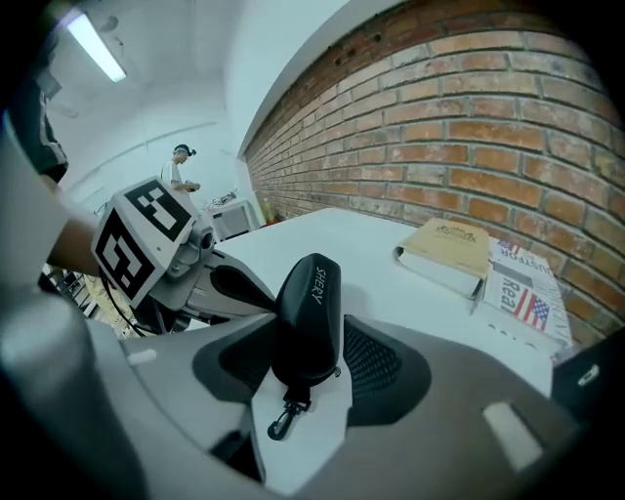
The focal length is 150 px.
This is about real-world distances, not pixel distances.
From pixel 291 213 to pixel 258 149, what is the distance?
93.6 centimetres

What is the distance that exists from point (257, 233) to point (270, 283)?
32.1 cm

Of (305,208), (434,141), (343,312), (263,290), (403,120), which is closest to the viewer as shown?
(263,290)

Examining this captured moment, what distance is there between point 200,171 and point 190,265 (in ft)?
9.26

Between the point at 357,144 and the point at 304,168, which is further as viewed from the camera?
the point at 304,168

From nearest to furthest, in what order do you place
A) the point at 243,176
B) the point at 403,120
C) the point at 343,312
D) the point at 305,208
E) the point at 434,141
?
the point at 343,312
the point at 434,141
the point at 403,120
the point at 305,208
the point at 243,176

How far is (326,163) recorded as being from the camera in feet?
2.11

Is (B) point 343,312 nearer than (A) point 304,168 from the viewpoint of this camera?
Yes

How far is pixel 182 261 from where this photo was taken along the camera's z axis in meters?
0.10

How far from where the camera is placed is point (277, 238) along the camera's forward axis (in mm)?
470

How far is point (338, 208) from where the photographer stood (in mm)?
691

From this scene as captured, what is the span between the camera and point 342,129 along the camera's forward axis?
489 millimetres

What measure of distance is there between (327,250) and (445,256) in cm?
24.7

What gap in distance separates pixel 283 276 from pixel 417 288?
0.808ft

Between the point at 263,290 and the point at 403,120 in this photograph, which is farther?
the point at 403,120

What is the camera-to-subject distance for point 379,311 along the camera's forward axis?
189 millimetres

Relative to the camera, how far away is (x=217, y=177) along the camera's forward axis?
2.12 m

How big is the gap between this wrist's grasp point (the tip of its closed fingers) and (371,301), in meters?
0.14

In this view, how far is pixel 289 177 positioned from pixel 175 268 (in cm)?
106.0

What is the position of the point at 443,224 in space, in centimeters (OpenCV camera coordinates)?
(32.2, -5.1, 28.9)

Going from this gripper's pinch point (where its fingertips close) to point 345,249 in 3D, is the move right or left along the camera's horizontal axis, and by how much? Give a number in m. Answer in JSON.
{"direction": "right", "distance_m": 0.087}

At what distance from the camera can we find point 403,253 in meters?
0.25

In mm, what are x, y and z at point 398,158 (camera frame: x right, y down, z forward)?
(259, -258, 367)

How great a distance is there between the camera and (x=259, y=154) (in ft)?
4.78

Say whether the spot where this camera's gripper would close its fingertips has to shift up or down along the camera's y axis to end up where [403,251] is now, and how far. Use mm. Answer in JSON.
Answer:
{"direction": "up", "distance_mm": 41}

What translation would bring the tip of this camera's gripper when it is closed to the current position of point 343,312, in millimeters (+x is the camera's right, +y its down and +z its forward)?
(52, 45, 92)

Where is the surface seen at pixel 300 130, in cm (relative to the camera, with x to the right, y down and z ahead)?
(-6.7, -64.6, 70.8)
